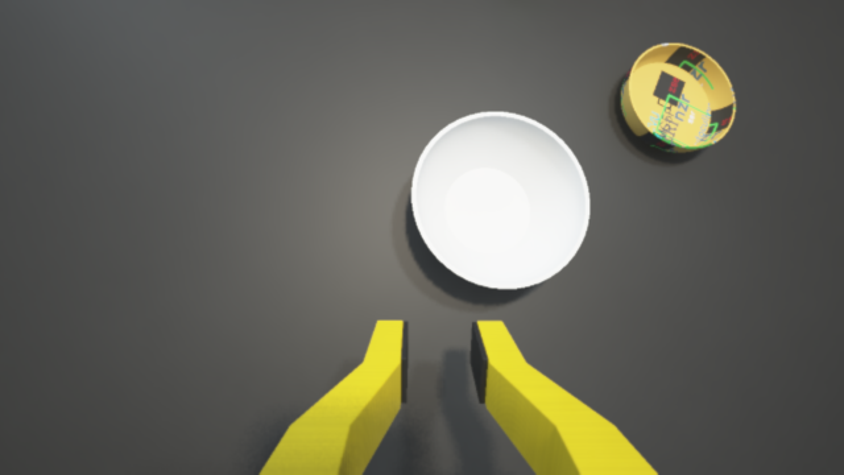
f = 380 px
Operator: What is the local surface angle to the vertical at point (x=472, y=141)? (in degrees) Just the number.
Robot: 37
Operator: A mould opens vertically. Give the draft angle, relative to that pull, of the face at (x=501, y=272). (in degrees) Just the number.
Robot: 37
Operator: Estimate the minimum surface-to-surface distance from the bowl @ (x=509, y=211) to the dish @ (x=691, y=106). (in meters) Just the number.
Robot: 0.06
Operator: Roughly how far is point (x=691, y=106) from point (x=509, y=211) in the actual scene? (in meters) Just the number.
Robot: 0.14
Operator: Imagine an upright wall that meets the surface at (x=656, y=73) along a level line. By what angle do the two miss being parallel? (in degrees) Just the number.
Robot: 90
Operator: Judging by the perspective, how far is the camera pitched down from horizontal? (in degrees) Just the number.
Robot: 78
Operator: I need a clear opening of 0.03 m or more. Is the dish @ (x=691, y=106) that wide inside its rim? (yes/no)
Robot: yes
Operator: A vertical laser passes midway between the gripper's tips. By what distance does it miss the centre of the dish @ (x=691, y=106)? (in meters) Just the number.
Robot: 0.20
